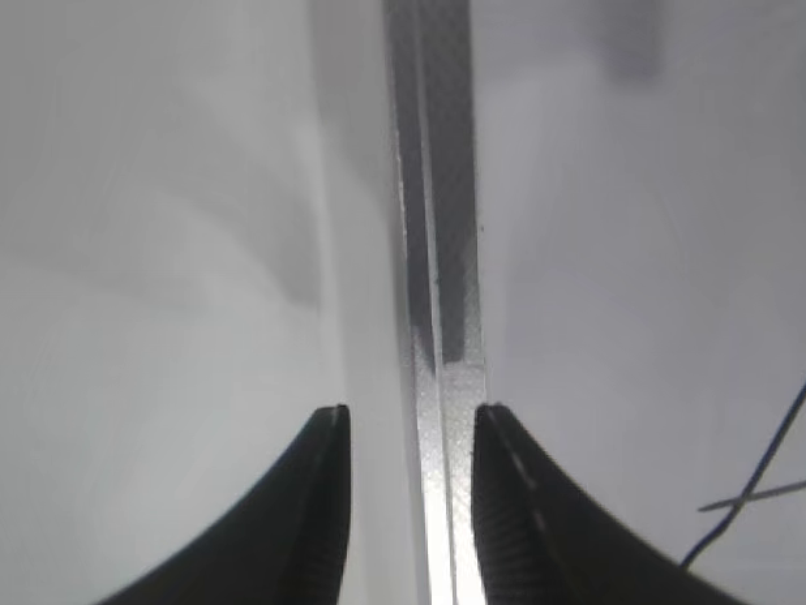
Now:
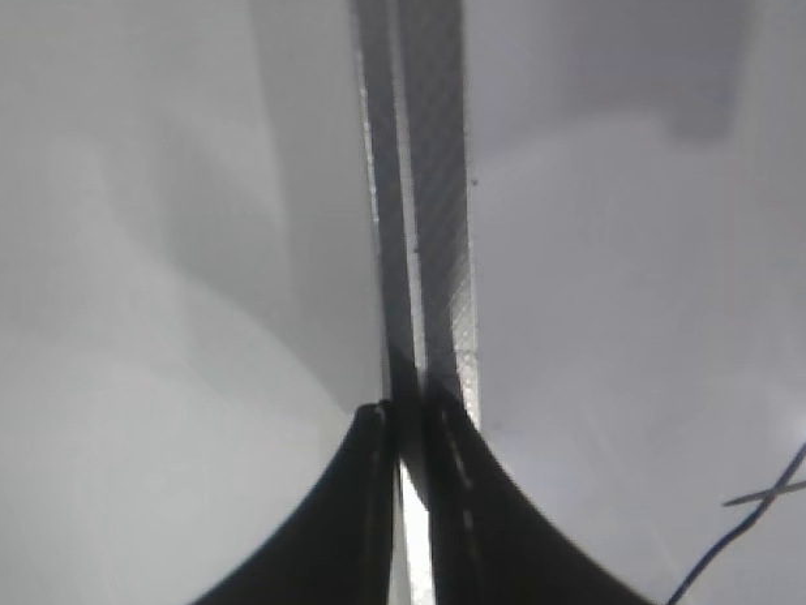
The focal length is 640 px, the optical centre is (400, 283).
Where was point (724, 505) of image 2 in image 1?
[699, 510]
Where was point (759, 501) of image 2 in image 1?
[729, 508]
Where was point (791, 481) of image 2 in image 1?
[755, 490]
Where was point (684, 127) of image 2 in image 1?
[653, 185]
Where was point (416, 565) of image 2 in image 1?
[430, 552]
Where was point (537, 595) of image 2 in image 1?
on the gripper
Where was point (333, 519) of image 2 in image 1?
on the gripper
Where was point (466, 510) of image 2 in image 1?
on the gripper
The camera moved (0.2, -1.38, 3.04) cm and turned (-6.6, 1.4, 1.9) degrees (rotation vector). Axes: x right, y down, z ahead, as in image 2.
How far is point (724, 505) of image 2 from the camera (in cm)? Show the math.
Match in image 1: (699, 510)
Lens distortion: small
Without the rotation = (699, 510) rotated by (6.6, -1.4, -1.9) degrees = (677, 419)
Parallax in y = 419 − 505 = -86 px
Pixels from centre = 419 − 283 = 136 px
Depth = (focal length × move down − pixels from centre × move ahead) ÷ parallax = (640 × (-1.38) − 136 × 3.04) ÷ (-86) = (-883.2 − 413.44) ÷ (-86) = -1296.64 ÷ (-86) = 15.1 cm
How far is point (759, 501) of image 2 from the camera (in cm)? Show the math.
Match in image 1: (729, 508)
Lens distortion: small
Without the rotation = (729, 508) rotated by (6.6, -1.4, -1.9) degrees = (705, 416)
Parallax in y = 416 − 501 = -85 px
Pixels from centre = 416 − 283 = 133 px
Depth = (focal length × move down − pixels from centre × move ahead) ÷ parallax = (640 × (-1.38) − 133 × 3.04) ÷ (-85) = (-883.2 − 404.32) ÷ (-85) = -1287.52 ÷ (-85) = 15.1 cm
